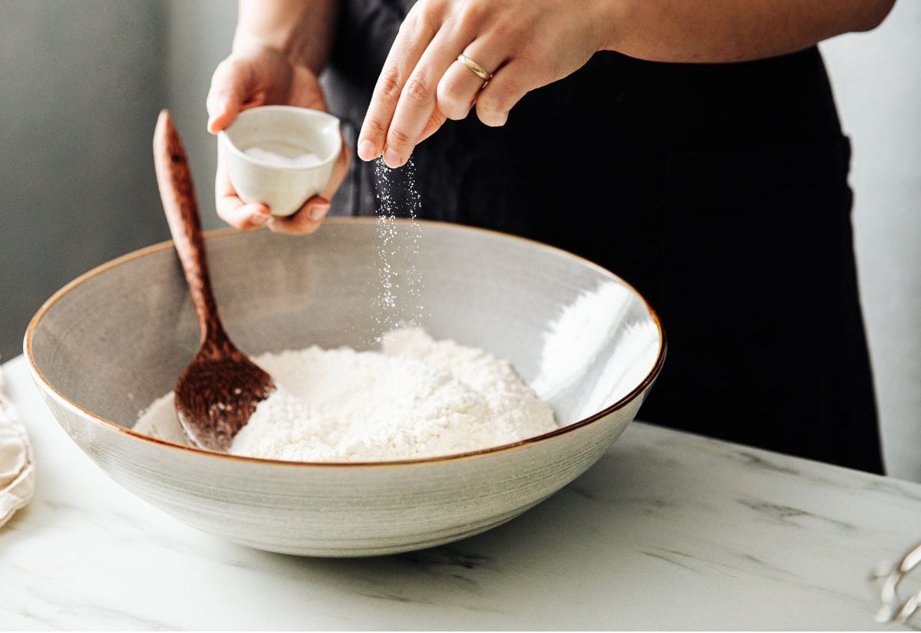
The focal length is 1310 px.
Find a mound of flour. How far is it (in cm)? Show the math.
Pixel: (377, 402)
Edges: (138, 420), (547, 406)
Size in pixels = sqrt((547 - 138)^2 + (420 - 406)^2) = 409 px
True size ≈ 19.2 cm
Distance = focal length * true size / size in pixels = 1310 * 19.2 / 409 = 61.5 cm
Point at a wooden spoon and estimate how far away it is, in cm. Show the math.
Pixel: (217, 358)
Edges: (162, 112), (229, 446)
Size in pixels = sqrt((229 - 162)^2 + (446 - 112)^2) = 341 px
True size ≈ 16.8 cm
Distance = focal length * true size / size in pixels = 1310 * 16.8 / 341 = 64.5 cm
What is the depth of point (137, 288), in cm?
66.0
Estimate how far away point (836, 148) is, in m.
0.738
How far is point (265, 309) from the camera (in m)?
0.702
